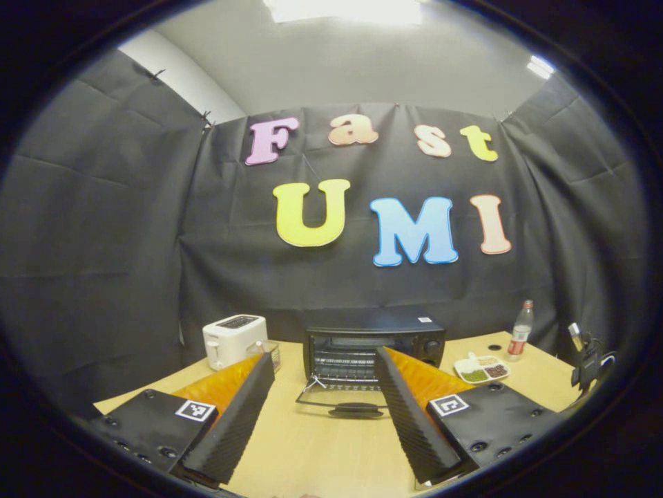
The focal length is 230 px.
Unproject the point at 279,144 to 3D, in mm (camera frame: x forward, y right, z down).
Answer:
(1094, -283, -669)

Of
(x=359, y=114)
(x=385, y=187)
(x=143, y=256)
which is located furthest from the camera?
(x=359, y=114)

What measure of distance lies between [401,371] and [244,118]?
160.7 cm

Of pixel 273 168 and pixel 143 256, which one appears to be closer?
pixel 143 256

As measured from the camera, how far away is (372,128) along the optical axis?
1057 millimetres

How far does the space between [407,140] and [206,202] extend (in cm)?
112.1

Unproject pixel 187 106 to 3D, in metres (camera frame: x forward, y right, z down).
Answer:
(1.005, -1.008, -1.196)

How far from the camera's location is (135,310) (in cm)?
58.7

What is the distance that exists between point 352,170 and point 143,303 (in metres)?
1.162

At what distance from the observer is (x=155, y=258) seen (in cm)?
73.2

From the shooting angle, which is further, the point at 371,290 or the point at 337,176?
the point at 337,176

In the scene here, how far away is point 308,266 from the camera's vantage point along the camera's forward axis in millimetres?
914

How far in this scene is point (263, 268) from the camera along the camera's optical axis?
92.6 cm

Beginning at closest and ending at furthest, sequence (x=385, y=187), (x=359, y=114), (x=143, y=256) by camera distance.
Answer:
(x=143, y=256) < (x=385, y=187) < (x=359, y=114)

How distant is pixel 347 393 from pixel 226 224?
3.095 feet

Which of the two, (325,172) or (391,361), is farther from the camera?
(325,172)

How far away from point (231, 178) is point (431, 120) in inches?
49.42

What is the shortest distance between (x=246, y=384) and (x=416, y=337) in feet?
1.640

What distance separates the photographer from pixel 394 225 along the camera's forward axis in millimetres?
912

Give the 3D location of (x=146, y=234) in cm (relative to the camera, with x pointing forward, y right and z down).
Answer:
(69.6, -78.3, -8.0)

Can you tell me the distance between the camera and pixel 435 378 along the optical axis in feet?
0.293

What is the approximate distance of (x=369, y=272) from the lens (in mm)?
888

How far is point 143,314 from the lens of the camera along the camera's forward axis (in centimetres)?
61.9
